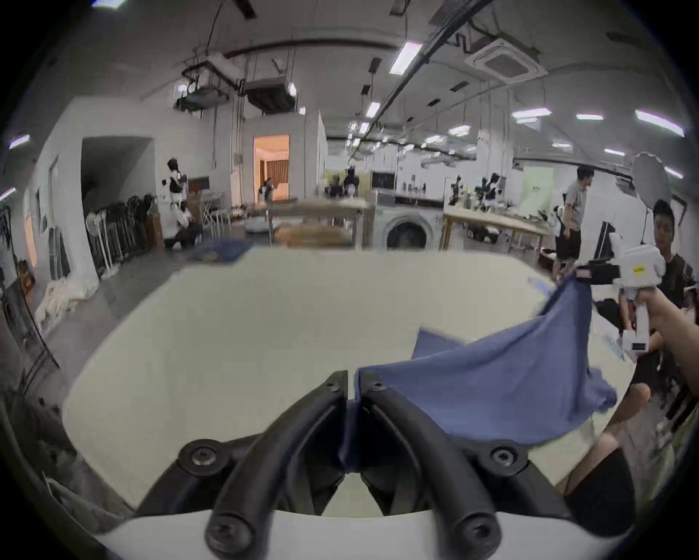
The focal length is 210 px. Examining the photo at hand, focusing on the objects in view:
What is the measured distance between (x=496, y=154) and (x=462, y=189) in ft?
5.684

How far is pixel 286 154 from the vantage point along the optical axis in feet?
17.347

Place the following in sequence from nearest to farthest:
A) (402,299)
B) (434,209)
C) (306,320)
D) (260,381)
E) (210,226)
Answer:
(260,381), (306,320), (402,299), (434,209), (210,226)

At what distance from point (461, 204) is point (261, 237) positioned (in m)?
6.112

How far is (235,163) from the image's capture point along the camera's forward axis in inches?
188.26

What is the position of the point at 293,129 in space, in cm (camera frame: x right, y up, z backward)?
(-165.7, 441.1, -489.9)

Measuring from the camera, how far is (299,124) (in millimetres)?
4844

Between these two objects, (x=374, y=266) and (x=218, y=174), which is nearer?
(x=374, y=266)

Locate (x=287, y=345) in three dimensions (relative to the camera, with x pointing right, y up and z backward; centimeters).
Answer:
(-14.0, -14.6, -44.1)

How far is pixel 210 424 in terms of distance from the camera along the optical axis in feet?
0.794

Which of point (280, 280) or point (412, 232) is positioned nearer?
point (280, 280)

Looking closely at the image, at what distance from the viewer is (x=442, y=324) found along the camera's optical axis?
21.02 inches

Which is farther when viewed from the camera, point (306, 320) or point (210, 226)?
point (210, 226)

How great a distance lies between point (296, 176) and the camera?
5.603 metres

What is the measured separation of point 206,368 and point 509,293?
1.053 m

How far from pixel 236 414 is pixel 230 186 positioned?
6203 mm

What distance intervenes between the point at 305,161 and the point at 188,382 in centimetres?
640.8

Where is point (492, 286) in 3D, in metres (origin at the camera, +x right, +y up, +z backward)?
(0.615, -0.025, -0.764)

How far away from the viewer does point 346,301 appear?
62.2cm

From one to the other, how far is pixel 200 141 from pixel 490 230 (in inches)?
294.98

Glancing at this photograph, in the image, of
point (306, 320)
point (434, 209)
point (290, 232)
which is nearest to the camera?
point (306, 320)

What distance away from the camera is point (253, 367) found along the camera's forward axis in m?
0.371

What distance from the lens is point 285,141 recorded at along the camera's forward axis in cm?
508.1
